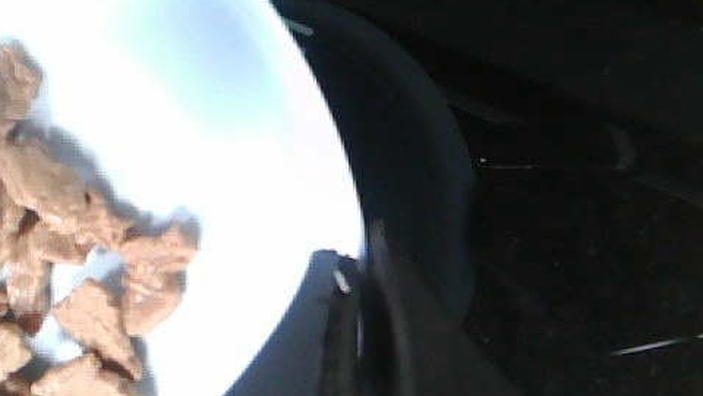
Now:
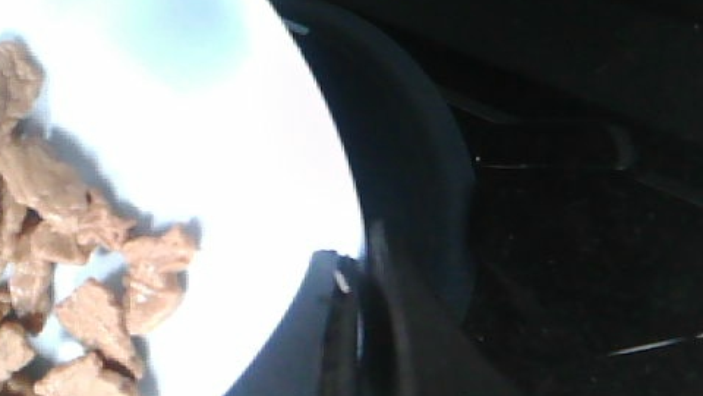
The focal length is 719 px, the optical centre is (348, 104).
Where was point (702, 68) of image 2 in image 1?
out of view
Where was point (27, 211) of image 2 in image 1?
[25, 212]
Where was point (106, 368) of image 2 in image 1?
[104, 369]
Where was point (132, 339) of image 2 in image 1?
[131, 339]
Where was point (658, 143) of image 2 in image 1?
[663, 145]
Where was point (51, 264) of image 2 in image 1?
[49, 264]
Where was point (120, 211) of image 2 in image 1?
[119, 211]
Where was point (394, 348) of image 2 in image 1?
on the gripper
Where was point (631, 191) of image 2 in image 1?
[636, 193]
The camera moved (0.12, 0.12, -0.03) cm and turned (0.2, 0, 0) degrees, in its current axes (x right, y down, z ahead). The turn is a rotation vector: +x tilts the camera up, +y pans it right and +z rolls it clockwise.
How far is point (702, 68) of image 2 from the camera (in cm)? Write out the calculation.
Same point in image 1: out of view, so can't triangulate
Depth by eye ≈ 17.8 cm
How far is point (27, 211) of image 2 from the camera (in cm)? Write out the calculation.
Same point in image 1: (25, 212)
Lens distortion: small
With the camera's turn undone = (25, 212) rotated by (-0.2, 0, 0) degrees = (25, 215)
Disparity in y = 215 − 211 = 4 px, too small to triangulate
Depth by eye ≈ 16.8 cm
